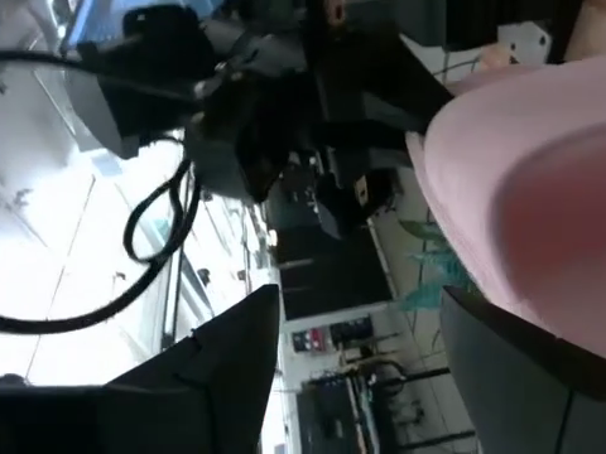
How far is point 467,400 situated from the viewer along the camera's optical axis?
8.7 centimetres

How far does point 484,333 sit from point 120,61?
22.6cm

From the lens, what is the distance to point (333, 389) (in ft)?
10.196

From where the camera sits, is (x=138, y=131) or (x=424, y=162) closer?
(x=424, y=162)

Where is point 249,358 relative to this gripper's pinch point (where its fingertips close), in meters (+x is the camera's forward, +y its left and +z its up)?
(-0.033, 0.025, -0.004)

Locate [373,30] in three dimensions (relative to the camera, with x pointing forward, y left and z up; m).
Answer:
(0.200, -0.035, 0.097)

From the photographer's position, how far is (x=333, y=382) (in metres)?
3.130

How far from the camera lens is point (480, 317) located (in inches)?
3.21

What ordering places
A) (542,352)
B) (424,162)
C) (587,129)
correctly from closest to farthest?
(542,352)
(587,129)
(424,162)

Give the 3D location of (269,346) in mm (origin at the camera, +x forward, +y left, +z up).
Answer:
(90, 7, -26)

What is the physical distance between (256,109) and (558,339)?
17.2 cm

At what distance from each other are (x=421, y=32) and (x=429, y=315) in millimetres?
3984

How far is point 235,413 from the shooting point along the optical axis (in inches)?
2.77

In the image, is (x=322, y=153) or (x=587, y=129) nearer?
(x=587, y=129)

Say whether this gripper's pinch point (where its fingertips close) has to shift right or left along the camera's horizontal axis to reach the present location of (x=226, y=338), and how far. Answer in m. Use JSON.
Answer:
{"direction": "left", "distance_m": 0.029}

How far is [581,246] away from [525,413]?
0.054 meters

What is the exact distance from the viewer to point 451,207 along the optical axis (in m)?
0.124

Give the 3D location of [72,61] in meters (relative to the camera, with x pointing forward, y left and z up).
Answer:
(0.214, 0.118, 0.085)

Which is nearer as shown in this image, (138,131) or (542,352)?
(542,352)

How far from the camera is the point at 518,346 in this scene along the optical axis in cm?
6.8

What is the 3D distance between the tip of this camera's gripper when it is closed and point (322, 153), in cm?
14.0

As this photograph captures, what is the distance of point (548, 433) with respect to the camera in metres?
0.060

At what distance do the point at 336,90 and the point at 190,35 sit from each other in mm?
116

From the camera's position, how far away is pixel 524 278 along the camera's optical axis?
0.101 m

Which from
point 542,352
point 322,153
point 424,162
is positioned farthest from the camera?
point 322,153

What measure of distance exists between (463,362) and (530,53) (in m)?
0.506

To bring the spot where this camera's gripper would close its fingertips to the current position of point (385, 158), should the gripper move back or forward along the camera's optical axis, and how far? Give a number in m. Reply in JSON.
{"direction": "forward", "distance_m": 0.109}
